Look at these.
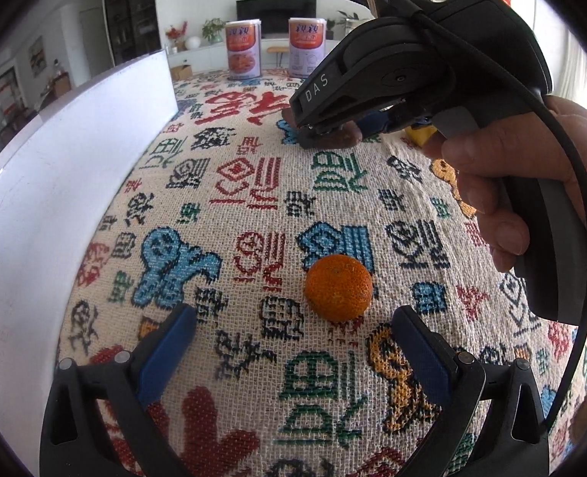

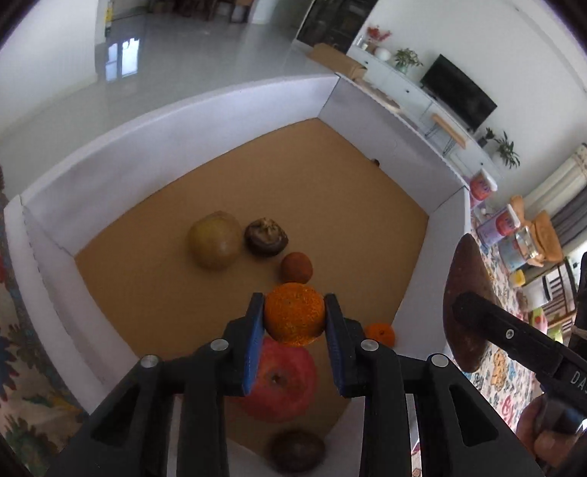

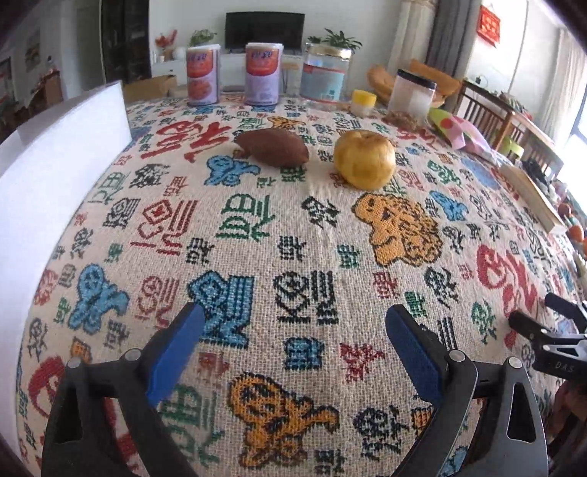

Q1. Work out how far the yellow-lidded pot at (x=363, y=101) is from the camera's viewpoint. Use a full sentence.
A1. The yellow-lidded pot at (x=363, y=101) has a depth from the camera of 37.0 centimetres.

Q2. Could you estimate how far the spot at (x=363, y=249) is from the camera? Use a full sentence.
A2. In camera coordinates, the spot at (x=363, y=249) has a depth of 17.9 centimetres.

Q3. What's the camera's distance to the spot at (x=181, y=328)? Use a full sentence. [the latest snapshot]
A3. The spot at (x=181, y=328) has a depth from the camera of 8.3 centimetres.

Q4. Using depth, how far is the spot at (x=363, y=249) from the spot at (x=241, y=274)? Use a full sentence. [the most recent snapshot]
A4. The distance of the spot at (x=363, y=249) from the spot at (x=241, y=274) is about 9.5 centimetres.

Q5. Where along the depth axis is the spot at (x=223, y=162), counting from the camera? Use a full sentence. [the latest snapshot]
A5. The distance from the camera to the spot at (x=223, y=162) is 24.0 centimetres.

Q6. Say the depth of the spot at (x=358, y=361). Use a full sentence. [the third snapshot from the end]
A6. Seen from the camera, the spot at (x=358, y=361) lies at a depth of 9.7 centimetres.

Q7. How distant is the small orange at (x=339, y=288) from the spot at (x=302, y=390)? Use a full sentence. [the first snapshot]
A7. Taking depth into account, the spot at (x=302, y=390) and the small orange at (x=339, y=288) are 5.0 centimetres apart.

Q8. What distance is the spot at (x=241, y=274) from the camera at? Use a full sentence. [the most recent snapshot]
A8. From where the picture was taken, the spot at (x=241, y=274) is about 15.4 centimetres away.

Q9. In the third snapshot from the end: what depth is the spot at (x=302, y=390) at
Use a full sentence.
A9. The camera is separated from the spot at (x=302, y=390) by 9.0 centimetres.

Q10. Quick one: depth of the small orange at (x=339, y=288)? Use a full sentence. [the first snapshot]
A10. In camera coordinates, the small orange at (x=339, y=288) has a depth of 9.7 centimetres.

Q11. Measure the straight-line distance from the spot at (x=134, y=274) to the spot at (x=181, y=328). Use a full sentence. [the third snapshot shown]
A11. A string stretched from the spot at (x=134, y=274) to the spot at (x=181, y=328) would measure 9.2 centimetres.

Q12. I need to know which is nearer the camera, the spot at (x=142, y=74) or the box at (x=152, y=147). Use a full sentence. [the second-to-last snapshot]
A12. In the depth comparison of the spot at (x=142, y=74) and the box at (x=152, y=147), the closer one is the box at (x=152, y=147).

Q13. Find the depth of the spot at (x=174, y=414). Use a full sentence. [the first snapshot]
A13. The depth of the spot at (x=174, y=414) is 7.7 centimetres.

